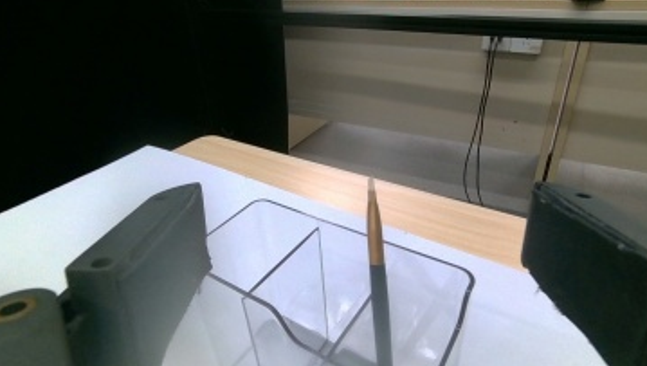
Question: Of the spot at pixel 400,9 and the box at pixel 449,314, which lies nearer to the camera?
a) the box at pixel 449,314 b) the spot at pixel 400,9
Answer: a)

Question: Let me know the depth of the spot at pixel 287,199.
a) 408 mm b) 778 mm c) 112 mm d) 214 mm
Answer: a)

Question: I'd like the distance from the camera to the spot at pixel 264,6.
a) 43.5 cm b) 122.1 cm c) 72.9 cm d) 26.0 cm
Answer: b)

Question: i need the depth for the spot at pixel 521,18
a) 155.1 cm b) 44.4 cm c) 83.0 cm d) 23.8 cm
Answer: c)

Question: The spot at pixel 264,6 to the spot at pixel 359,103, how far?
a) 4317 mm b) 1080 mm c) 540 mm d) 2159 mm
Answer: c)

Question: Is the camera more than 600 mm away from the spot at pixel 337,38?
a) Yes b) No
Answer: a)

